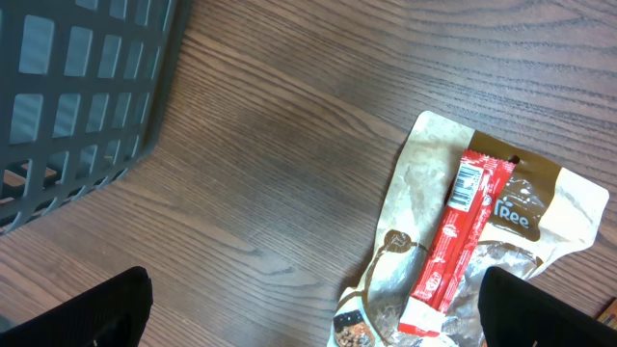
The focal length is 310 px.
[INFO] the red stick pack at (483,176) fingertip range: 6.9 inches.
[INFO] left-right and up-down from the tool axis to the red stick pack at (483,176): Right by 4.8 inches / down by 1.0 inches.
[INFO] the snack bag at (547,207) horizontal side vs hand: Right.
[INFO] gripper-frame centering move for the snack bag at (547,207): Right by 6.9 inches / down by 2.0 inches.
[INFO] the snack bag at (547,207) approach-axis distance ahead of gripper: 4.9 inches.
